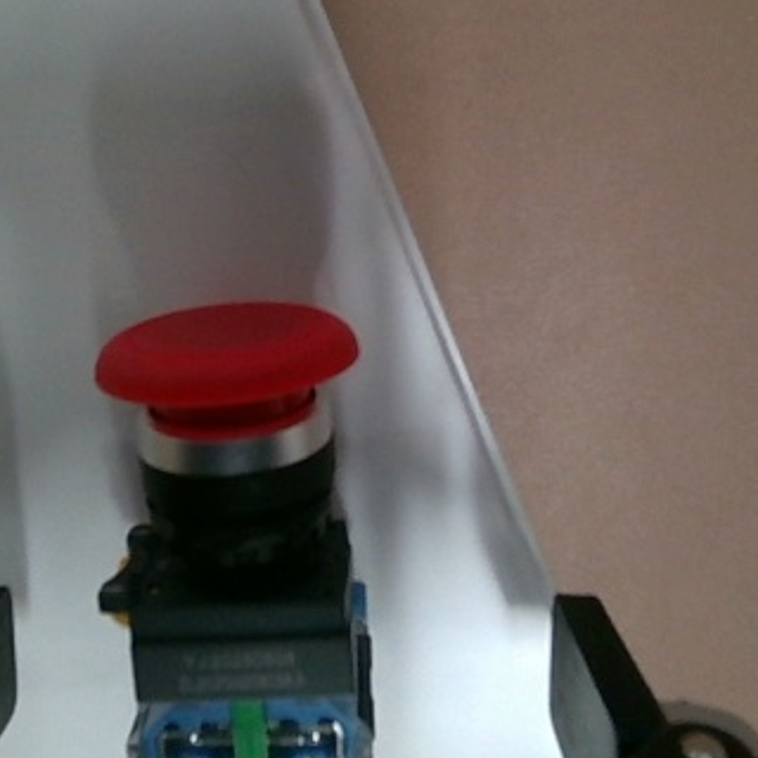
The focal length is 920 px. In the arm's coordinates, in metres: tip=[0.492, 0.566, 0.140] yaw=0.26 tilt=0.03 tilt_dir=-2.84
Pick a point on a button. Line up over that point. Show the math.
Button: at (230, 541)
Where the gripper would land: (291, 616)
Error right in the picture ≈ -0.005 m
Error up in the picture ≈ 0.026 m
Picture right, in the arm's axes = (cos(yaw), sin(yaw)) = (cos(0.26), sin(0.26)) = (0.966, 0.257)
Picture up, in the arm's axes = (-sin(yaw), cos(yaw)) = (-0.257, 0.966)
Move = error right * picture right + error up * picture up = -0.005 * (0.966, 0.257) + 0.026 * (-0.257, 0.966) = (-0.012, 0.024) m
Target = tip + move = (0.492, 0.566) + (-0.012, 0.024) = (0.480, 0.590) m
Distance to move = sqrt((-0.012)^2 + 0.024^2) = 0.027 m
Lined up before moving (within 0.02 m)? 0.027 >= 0.02, so no
